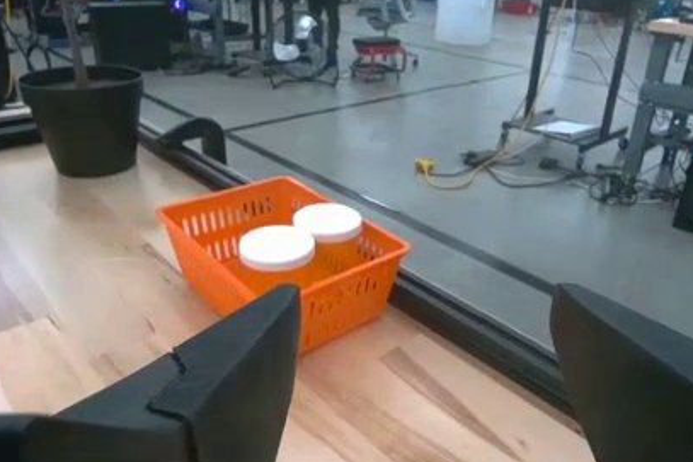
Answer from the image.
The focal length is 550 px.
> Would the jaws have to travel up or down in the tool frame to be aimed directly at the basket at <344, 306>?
down
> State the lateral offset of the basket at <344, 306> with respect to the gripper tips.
3.0 centimeters to the left
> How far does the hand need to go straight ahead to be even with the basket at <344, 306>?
20.6 centimeters
